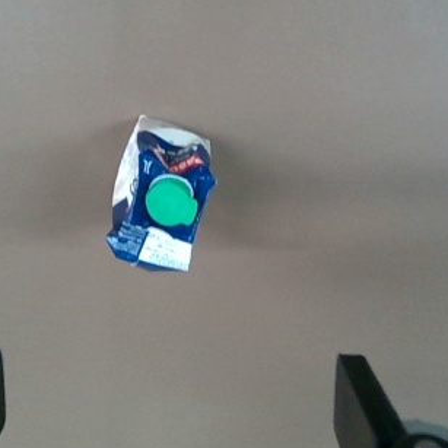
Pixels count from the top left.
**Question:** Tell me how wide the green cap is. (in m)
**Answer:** 0.031

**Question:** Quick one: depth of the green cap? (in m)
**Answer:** 0.381

